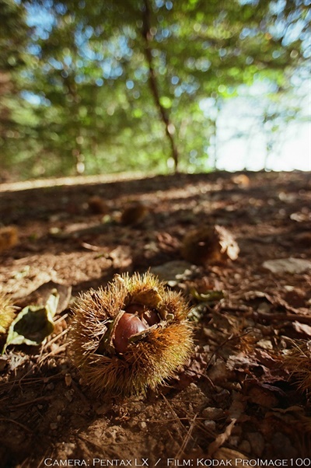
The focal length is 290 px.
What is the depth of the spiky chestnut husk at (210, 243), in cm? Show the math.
Endpoints: (181, 248), (239, 249)
Actual span ~ 6.2 cm
Span in the image = sqrt((239 - 181)**2 + (249 - 248)**2) = 58 px
Depth = focal length * actual span / span in the image = 290 * 6.2 / 58 = 31.0 cm
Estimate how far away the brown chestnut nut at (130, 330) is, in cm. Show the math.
Endpoints: (139, 318), (113, 346)
Actual span ~ 2.3 cm
Span in the image = sqrt((139 - 113)**2 + (346 - 318)**2) = 38 px
Depth = focal length * actual span / span in the image = 290 * 2.3 / 38 = 17.6 cm
